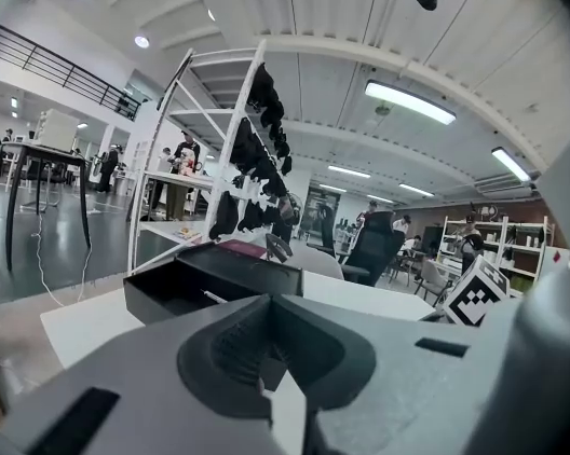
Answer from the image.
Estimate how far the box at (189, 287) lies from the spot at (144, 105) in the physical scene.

Approximately 704.7 cm.

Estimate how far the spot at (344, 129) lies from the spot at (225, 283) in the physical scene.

Approximately 363.4 cm.

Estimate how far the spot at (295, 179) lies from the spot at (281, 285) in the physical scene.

Approximately 476.4 cm.

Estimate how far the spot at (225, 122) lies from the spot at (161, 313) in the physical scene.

Approximately 104.8 cm.

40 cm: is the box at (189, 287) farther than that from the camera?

Nope.

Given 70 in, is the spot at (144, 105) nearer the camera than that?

Nope.

